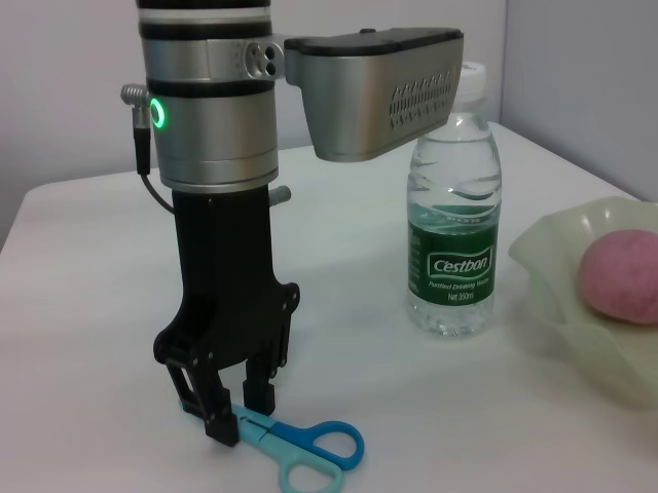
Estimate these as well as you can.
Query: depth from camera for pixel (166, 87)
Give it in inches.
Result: 10.4 inches.
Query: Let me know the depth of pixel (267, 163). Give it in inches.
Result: 11.4 inches.
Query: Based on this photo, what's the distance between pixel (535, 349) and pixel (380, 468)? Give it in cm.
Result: 14.4 centimetres.
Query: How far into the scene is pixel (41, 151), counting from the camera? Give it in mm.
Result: 740 millimetres.
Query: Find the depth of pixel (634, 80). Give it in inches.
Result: 23.5 inches.
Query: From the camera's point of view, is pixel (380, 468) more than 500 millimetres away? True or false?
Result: False.
